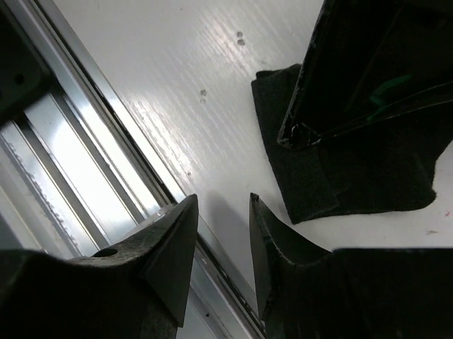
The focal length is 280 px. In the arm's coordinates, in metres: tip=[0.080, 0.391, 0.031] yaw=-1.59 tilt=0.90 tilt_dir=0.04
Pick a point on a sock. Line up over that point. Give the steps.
Sock: pixel (340, 180)
Where the gripper would land: (226, 198)
Gap right in the picture ≈ 0.065 m
Gap up in the picture ≈ 0.011 m
Picture right, in the arm's axes = (cos(yaw), sin(yaw)) = (cos(-1.59), sin(-1.59)) = (-0.019, -1.000)
Picture up, in the arm's axes = (-sin(yaw), cos(yaw)) = (1.000, -0.019)
Move = gap right × picture right + gap up × picture up = 0.065 × (-0.019, -1.000) + 0.011 × (1.000, -0.019) = (0.010, -0.065) m
New position = tip + move = (0.080, 0.391) + (0.010, -0.065) = (0.090, 0.326) m
Distance to move = √(0.010² + (-0.065)²) = 0.066 m
Lined up before moving (within 0.02 m)? 0.066 ≥ 0.02, so no
